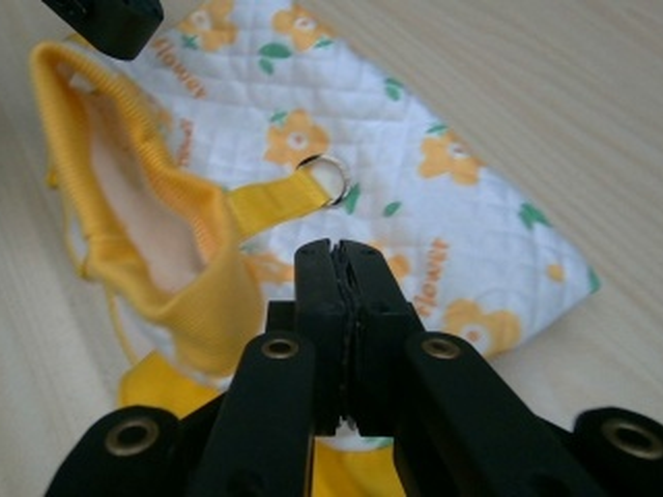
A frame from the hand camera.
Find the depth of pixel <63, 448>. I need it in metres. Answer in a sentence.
From where the picture was taken, pixel <63, 448> is about 0.161 m away.
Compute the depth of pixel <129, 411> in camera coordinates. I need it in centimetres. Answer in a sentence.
The depth of pixel <129, 411> is 5.8 cm.
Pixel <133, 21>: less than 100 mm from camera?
No
